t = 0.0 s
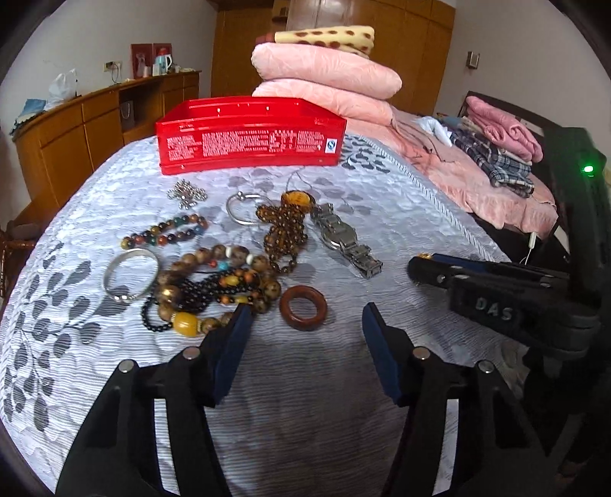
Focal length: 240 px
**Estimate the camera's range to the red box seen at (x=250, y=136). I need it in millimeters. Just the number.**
252

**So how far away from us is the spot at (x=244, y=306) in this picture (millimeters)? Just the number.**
110

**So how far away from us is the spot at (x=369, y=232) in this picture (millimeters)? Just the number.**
209

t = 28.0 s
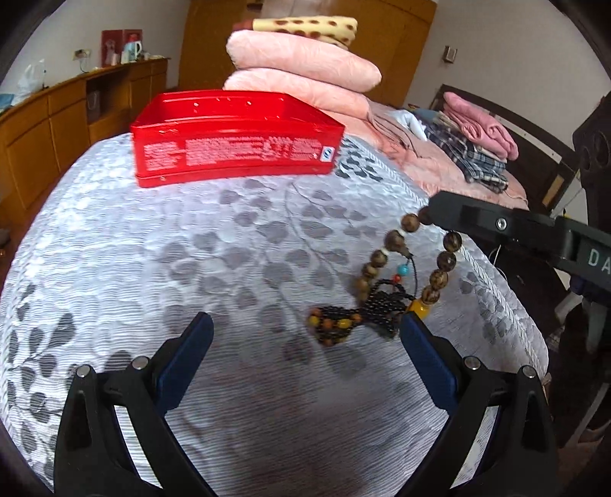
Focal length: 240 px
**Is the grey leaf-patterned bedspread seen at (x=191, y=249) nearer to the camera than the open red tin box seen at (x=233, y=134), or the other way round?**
grey leaf-patterned bedspread

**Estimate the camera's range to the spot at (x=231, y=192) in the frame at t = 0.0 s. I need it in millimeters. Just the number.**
231

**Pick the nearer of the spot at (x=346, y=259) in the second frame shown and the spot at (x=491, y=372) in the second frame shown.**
spot at (x=491, y=372) in the second frame shown

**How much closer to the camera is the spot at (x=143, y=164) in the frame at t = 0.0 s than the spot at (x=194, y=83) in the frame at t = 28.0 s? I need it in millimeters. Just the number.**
2515

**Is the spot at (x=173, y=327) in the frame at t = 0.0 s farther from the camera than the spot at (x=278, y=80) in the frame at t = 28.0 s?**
No.

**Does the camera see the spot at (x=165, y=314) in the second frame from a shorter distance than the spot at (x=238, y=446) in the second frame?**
No.

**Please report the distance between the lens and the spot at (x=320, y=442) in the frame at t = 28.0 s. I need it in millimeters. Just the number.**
92

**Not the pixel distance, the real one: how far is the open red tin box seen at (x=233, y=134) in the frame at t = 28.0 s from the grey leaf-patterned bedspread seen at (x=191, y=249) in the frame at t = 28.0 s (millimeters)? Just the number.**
124

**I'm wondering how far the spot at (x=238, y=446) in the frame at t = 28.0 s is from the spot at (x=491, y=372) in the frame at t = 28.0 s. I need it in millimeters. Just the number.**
115

